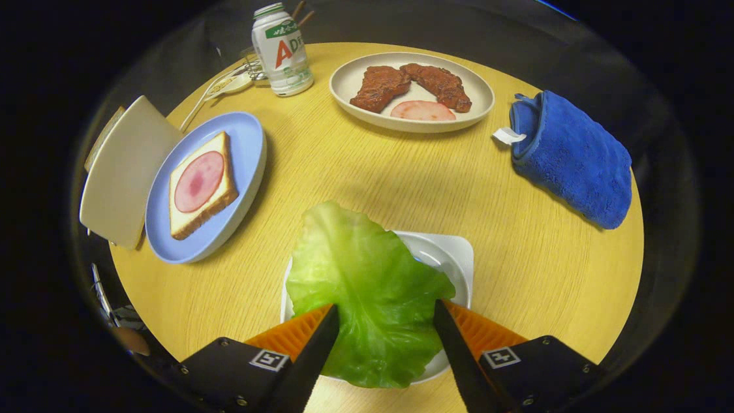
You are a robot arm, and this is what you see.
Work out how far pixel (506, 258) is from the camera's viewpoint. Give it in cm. 20.1
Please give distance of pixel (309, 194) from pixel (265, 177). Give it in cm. 7.5
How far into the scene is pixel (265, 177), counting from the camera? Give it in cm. 26.0
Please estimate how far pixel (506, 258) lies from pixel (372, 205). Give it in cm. 17.0
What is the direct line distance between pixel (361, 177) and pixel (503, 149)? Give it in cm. 20.8
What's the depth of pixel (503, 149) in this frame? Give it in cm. 25.4
